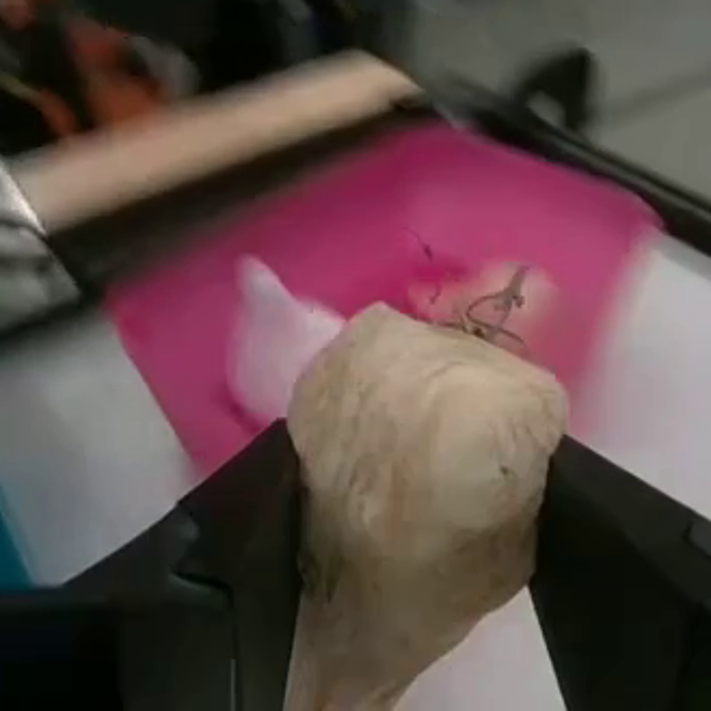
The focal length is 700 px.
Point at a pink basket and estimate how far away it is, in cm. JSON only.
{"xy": [437, 204], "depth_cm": 34.6}
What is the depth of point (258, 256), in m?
0.290
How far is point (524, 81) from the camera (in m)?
0.440
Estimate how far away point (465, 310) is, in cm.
29.9
